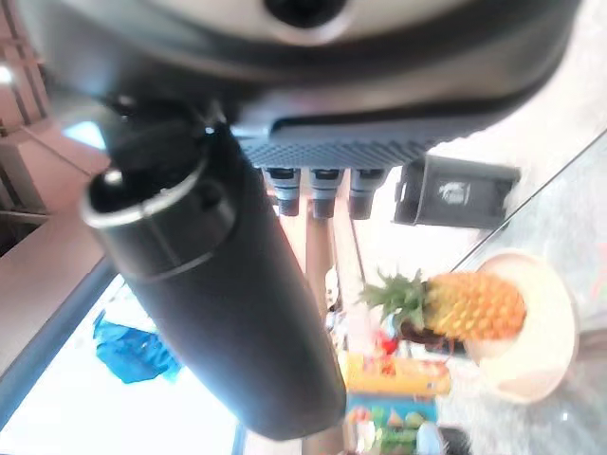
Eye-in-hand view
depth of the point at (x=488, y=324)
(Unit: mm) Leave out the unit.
336
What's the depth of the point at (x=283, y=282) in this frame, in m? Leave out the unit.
0.066
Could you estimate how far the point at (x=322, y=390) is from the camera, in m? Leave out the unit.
0.087
